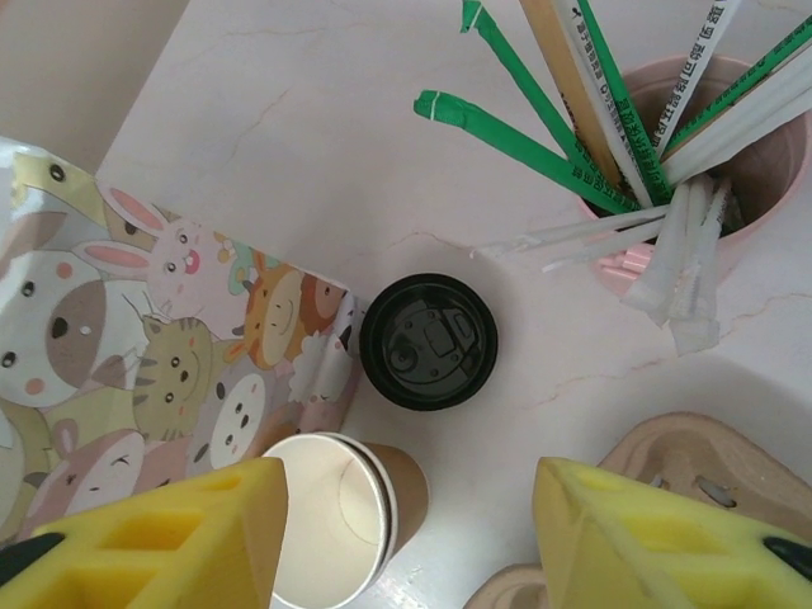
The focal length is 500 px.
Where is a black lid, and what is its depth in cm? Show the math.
Location: (429, 341)
Edges: (379, 294), (476, 391)
Size in pixels = √((476 - 379)² + (391 - 294)²) = 137 px
True size ≈ 9.0 cm
Distance from the camera = focal length × true size / size in pixels = 500 × 9.0 / 137 = 32.8 cm
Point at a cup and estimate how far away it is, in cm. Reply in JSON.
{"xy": [357, 495], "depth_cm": 34.3}
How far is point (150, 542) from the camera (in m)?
0.073
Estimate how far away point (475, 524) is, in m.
0.325
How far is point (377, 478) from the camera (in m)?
0.255
